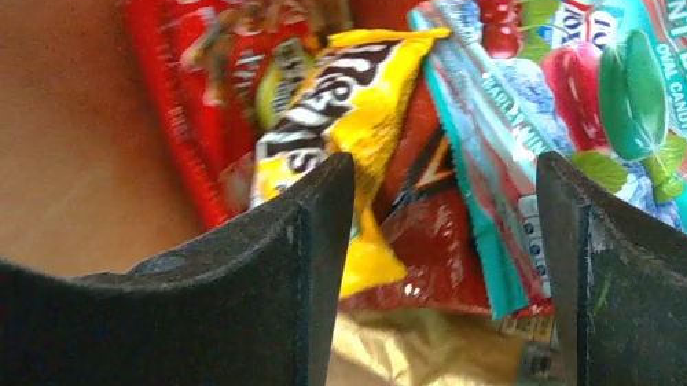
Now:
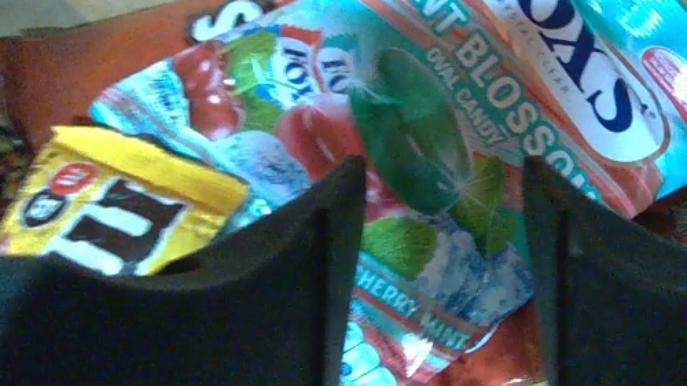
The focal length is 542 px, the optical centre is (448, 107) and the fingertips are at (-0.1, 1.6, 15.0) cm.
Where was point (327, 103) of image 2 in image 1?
[586, 51]
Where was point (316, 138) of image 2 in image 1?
[569, 76]
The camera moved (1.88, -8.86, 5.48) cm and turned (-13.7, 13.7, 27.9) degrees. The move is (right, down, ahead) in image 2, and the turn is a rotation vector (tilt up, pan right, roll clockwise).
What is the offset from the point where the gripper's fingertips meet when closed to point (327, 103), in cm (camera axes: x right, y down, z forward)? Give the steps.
In image 1: (586, 51)
Lens distortion: small
Corrected for the turn = (586, 51) rotated by (13.7, -13.7, -27.9) degrees = (387, -109)
Parallax in y = -109 - 103 = -212 px
Pixels from centre = -109 - 107 = -216 px
Depth = (focal length · move down - pixels from centre · move ahead) / parallax = (542 · (-8.86) - (-216) · 5.48) / (-212) = (-4802.12 - (-1183.68)) / (-212) = -3618.44 / (-212) = 17.1 cm
Right of the camera = (x - centre x) · depth / focal length = (327 - 448) · 17.1 / 542 = -3.8 cm
Down from the camera = (y - centre y) · depth / focal length = (103 - 107) · 17.1 / 542 = -0.1 cm
From the fingertips = (right, down, depth) - fingertips = (-3.8, -0.1, 17.1) - (-0.1, 1.6, 15.0) = (-3.7, -1.7, 2.1) cm
Would closing now pinch that exact spot? no
